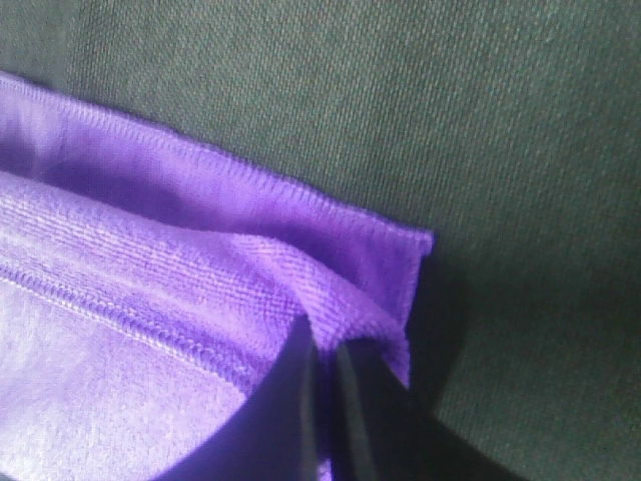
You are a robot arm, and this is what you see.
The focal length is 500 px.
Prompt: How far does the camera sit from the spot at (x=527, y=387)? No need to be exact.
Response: 5 inches.

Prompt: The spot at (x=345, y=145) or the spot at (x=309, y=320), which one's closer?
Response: The spot at (x=309, y=320).

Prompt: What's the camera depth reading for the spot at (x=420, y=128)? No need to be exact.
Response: 6 inches.

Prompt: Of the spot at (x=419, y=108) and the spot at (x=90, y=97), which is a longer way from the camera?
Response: The spot at (x=90, y=97).

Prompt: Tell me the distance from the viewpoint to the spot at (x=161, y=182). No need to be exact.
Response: 7 inches.

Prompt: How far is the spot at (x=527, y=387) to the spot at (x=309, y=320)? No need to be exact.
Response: 3 inches.

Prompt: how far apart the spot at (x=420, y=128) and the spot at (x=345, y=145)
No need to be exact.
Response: 1 inch.

